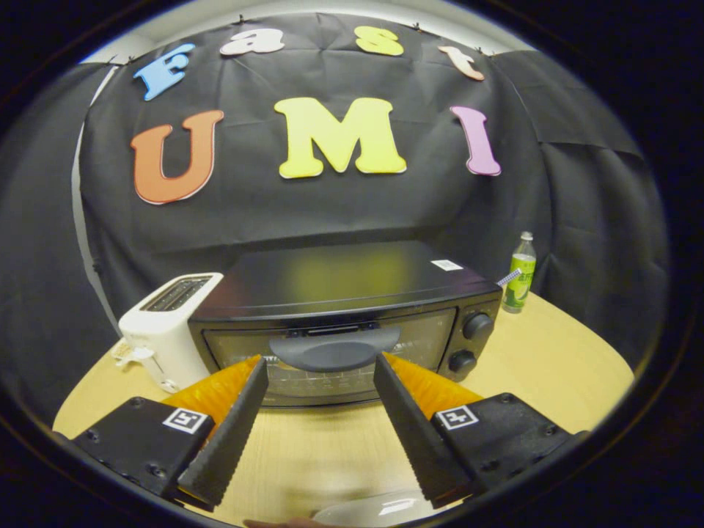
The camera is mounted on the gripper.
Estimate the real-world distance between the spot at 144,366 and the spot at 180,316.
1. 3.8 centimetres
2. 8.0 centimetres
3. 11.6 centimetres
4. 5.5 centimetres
3.
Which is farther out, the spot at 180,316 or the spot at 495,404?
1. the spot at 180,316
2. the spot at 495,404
1.
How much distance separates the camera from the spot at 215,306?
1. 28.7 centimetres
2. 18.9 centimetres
2.
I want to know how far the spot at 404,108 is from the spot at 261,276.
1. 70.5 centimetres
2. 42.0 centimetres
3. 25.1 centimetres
1.
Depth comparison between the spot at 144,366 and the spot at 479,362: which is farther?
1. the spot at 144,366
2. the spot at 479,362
2.
